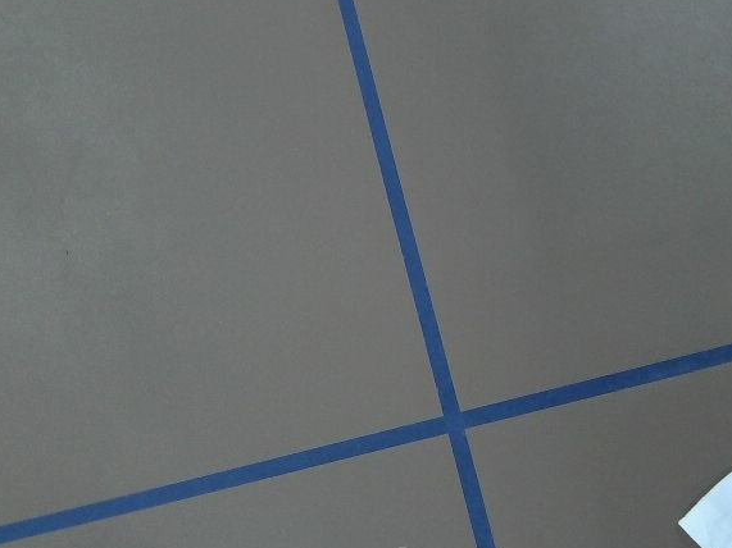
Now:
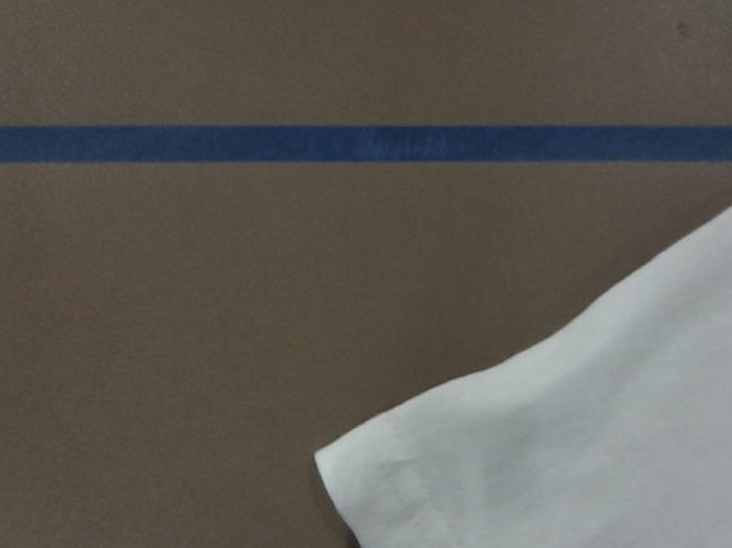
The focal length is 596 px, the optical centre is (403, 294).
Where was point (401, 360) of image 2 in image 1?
[698, 469]
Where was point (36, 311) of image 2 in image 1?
[527, 487]
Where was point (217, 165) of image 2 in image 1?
[586, 399]
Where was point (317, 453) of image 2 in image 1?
[679, 522]
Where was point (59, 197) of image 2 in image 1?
[520, 431]
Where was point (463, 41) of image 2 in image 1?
[679, 313]
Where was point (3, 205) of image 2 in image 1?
[495, 441]
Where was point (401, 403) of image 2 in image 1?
[704, 489]
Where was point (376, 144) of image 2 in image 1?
[655, 371]
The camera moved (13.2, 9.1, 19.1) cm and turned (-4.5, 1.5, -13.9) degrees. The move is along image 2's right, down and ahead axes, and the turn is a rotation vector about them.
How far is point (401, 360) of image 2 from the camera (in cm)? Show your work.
Same point in image 1: (698, 469)
Lens distortion: small
Without the rotation = (698, 469) rotated by (4.5, -1.5, 13.9) degrees = (629, 479)
Disparity in x = 629 − 401 = 228 px
Pixels from centre = 629 − 403 = 226 px
Depth = (focal length × move right − pixels from centre × move ahead) / disparity = (596 × 13.2 − 226 × 19.1) / 228 = (7867.2 − 4316.6) / 228 = 3550.6 / 228 = 15.6 cm
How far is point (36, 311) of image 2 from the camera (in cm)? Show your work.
Same point in image 1: (527, 487)
Lens distortion: small
Without the rotation = (527, 487) rotated by (4.5, -1.5, 13.9) degrees = (465, 458)
Disparity in x = 465 − 36 = 429 px
Pixels from centre = 465 − 403 = 62 px
Depth = (focal length × move right − pixels from centre × move ahead) / disparity = (596 × 13.2 − 62 × 19.1) / 429 = (7867.2 − 1184.2) / 429 = 6683 / 429 = 15.6 cm
